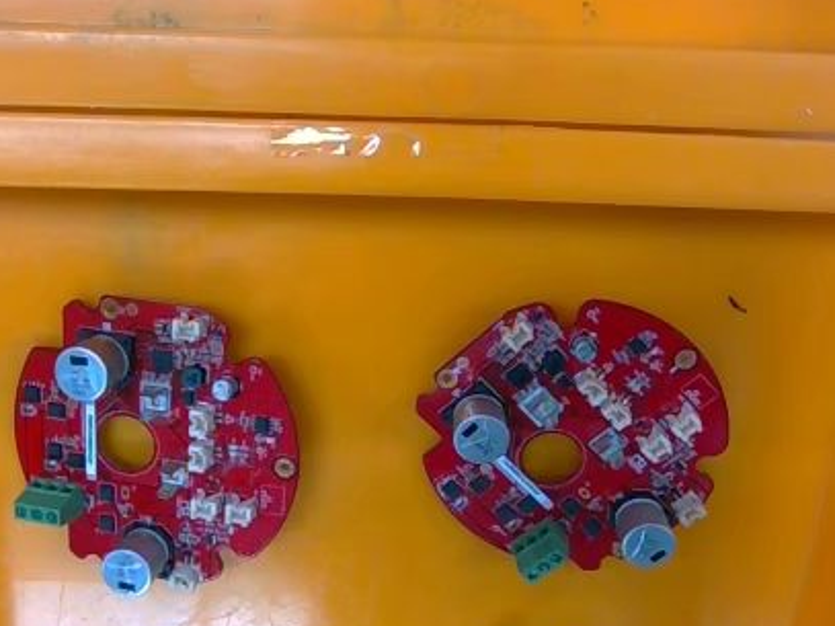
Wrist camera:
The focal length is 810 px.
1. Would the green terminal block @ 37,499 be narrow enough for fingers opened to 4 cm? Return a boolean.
True
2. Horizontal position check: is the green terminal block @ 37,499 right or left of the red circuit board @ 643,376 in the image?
Left
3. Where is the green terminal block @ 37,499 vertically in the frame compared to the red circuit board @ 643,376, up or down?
Down
